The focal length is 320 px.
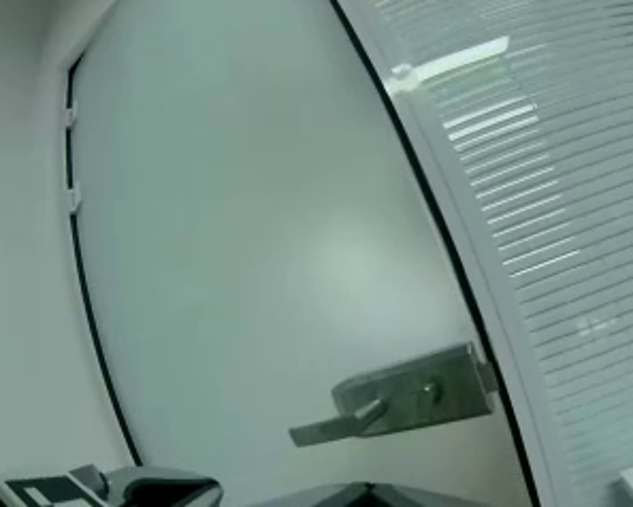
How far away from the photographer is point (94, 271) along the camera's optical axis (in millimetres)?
794

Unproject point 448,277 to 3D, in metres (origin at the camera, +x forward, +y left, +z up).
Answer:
(0.441, -0.190, -0.031)

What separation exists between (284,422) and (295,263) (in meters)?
0.284

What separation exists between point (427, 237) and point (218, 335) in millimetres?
417

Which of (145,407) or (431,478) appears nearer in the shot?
(431,478)

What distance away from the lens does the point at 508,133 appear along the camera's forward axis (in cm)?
42.3

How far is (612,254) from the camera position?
0.341 metres

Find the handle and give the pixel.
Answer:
(378, 403)

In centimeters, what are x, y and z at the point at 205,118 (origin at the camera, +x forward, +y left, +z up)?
(67.5, 23.3, 28.6)

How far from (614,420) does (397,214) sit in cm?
45.6

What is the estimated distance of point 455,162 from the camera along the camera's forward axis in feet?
1.448

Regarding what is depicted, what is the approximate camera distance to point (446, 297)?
0.439 metres

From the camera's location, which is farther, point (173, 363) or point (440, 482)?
point (173, 363)

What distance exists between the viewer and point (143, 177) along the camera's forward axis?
2.423ft

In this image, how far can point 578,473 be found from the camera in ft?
0.988

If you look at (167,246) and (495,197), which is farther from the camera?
(167,246)

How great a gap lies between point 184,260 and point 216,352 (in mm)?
197

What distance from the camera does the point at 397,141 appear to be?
50.1 centimetres
